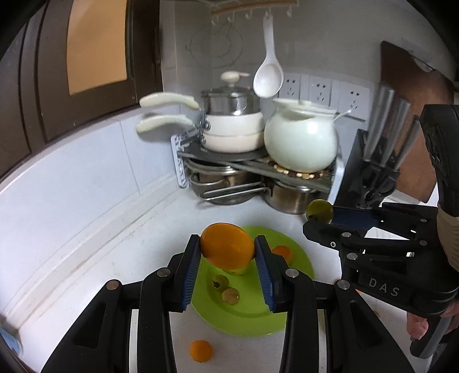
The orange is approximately 3.5 centimetres in width.
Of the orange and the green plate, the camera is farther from the green plate.
